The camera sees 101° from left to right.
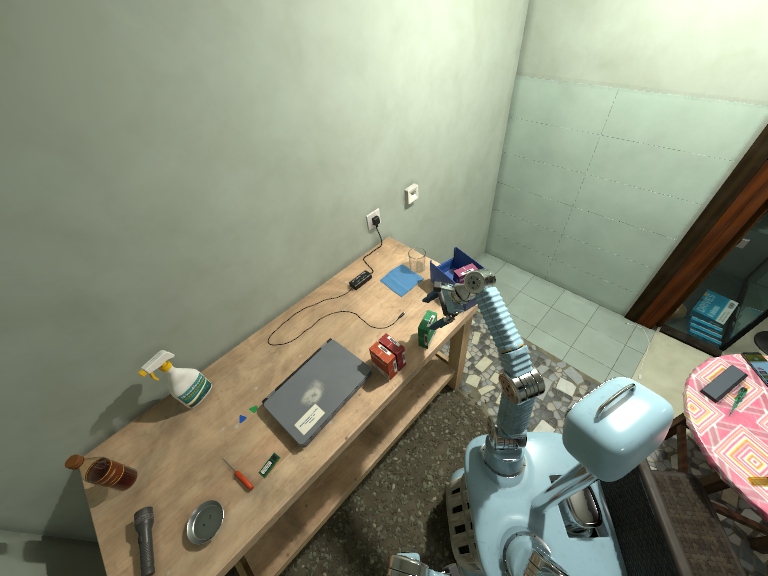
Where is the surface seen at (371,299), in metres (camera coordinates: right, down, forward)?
(-0.056, 0.051, 1.409)

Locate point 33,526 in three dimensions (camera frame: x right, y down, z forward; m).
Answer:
(-1.168, 0.795, 1.056)

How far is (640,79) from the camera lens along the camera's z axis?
4.900ft

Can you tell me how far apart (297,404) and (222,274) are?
0.52 m

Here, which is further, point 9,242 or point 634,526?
point 634,526

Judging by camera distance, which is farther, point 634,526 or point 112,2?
point 634,526

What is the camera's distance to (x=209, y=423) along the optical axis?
1095 mm

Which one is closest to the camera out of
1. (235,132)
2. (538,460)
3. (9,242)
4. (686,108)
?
(9,242)

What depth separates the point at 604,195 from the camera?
74.15 inches

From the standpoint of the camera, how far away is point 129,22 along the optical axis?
2.238ft

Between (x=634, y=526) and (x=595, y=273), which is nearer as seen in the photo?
(x=634, y=526)

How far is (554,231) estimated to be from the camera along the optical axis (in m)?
2.25

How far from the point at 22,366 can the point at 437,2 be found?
5.869ft

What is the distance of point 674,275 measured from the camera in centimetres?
185.4

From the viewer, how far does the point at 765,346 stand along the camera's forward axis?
196.8cm

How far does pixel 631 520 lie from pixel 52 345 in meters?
1.76

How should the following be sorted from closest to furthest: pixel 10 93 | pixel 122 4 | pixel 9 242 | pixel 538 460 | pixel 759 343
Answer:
pixel 10 93
pixel 122 4
pixel 9 242
pixel 538 460
pixel 759 343

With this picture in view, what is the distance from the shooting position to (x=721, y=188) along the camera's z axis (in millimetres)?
1495

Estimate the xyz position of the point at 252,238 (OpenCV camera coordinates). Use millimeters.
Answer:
(-470, -177, 1133)

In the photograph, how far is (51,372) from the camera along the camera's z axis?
34.82 inches

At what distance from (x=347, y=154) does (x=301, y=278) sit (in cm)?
55.2

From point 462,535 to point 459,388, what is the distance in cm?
80.6

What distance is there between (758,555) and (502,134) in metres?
2.42
